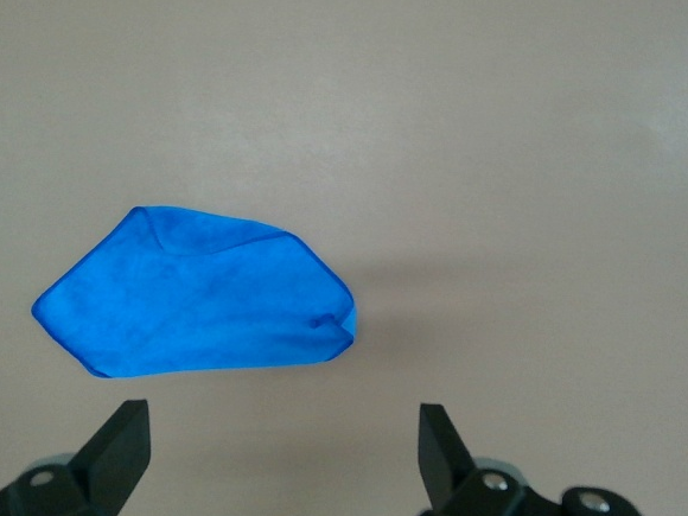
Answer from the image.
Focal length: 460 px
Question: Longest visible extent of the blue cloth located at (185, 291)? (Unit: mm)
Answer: Maybe 356 mm.

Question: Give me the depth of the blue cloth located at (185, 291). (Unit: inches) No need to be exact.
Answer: Close to 21 in.

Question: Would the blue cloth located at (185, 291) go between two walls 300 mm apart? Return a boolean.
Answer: True

